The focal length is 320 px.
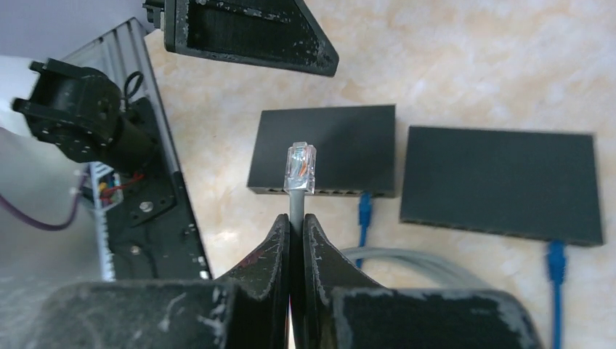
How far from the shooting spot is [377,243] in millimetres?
315

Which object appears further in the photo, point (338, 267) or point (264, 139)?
point (264, 139)

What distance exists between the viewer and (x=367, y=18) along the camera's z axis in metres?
0.428

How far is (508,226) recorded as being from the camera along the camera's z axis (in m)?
0.266

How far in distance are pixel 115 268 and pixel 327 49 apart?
36.8 cm

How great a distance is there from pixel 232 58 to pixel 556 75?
35.0 centimetres

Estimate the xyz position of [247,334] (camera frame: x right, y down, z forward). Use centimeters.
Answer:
(-0.8, 2.2, 4.3)

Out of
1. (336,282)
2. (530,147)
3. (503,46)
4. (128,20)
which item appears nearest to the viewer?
(336,282)

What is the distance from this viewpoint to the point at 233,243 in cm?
35.6

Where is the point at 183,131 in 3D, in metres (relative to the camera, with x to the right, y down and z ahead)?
(-0.175, -0.063, 0.440)

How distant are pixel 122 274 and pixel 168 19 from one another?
0.339 metres

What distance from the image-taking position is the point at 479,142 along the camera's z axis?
0.985ft

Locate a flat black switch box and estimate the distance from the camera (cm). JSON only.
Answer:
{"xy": [327, 139], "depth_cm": 34.6}

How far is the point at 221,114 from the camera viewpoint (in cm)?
43.2

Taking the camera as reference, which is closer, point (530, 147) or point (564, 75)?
point (530, 147)

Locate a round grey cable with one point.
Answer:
(296,203)

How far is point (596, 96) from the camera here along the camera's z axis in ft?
1.023

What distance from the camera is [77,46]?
0.575m

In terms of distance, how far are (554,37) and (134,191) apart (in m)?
0.537
